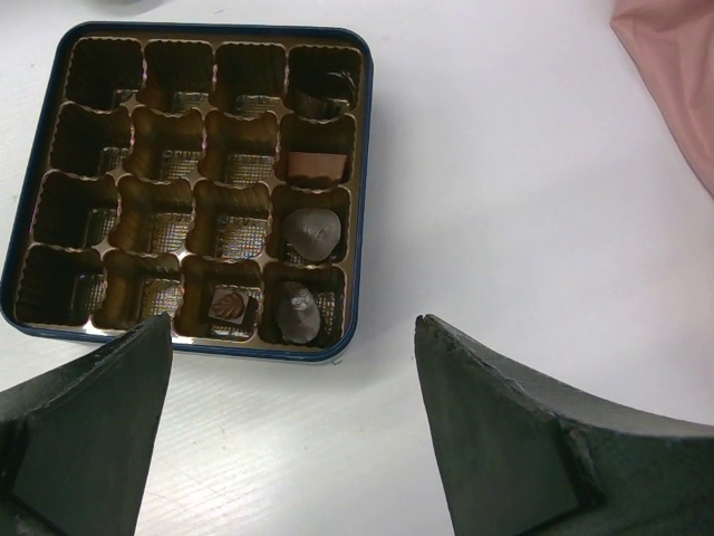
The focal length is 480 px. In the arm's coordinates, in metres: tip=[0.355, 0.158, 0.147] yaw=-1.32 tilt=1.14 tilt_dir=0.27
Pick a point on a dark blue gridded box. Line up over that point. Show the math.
Dark blue gridded box: pixel (202, 131)
Spot straight below the gripper: (299, 348)
Gap right in the image ≈ -0.059 m
Gap up in the image ≈ 0.132 m
Image right, in the arm's axes = (cos(yaw), sin(yaw)) = (cos(-1.32), sin(-1.32)) = (0.248, -0.969)
Image up, in the arm's axes = (-sin(yaw), cos(yaw)) = (0.969, 0.248)
Move = gap right · image right + gap up · image up = -0.059 · (0.248, -0.969) + 0.132 · (0.969, 0.248) = (0.113, 0.090) m
Target = tip + move = (0.355, 0.158) + (0.113, 0.090) = (0.468, 0.248) m
Length of the move = √(0.113² + 0.090²) = 0.144 m
Lined up before moving (within 0.02 m)? 0.144 ≥ 0.02, so no
